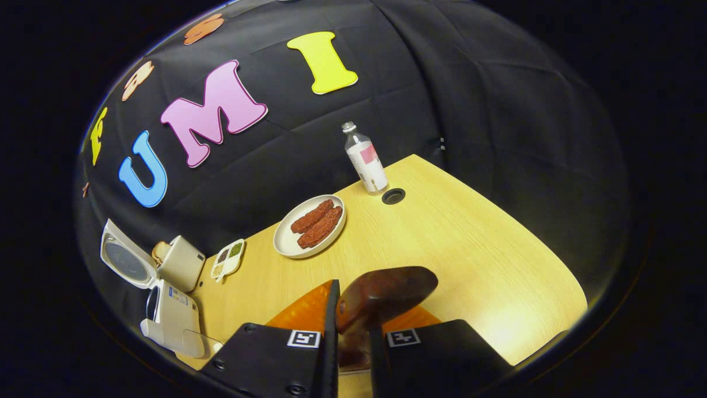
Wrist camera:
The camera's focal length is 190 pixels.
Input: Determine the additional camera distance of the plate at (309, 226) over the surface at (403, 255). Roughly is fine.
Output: about 172 mm
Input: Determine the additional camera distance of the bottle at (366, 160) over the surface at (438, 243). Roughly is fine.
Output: about 134 mm
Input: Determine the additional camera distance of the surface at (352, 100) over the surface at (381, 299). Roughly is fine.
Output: about 497 mm
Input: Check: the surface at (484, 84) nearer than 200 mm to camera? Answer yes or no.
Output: no
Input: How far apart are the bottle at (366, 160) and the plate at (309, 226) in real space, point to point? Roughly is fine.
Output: about 229 mm
